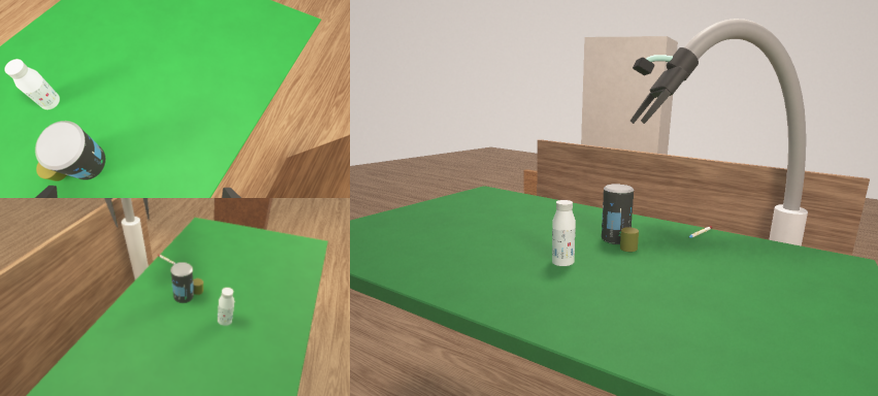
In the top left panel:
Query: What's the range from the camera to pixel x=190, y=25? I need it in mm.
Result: The camera is 520 millimetres from pixel x=190, y=25.
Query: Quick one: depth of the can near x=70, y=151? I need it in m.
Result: Roughly 0.235 metres from the viewpoint.
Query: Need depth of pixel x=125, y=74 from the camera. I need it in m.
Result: Approximately 0.439 metres.
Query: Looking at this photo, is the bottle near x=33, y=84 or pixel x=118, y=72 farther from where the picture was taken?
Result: Pixel x=118, y=72 is the farther one.
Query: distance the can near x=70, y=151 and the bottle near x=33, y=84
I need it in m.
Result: They're about 0.166 metres apart.
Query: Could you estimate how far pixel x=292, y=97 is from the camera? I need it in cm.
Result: Looks like 126.6 centimetres.
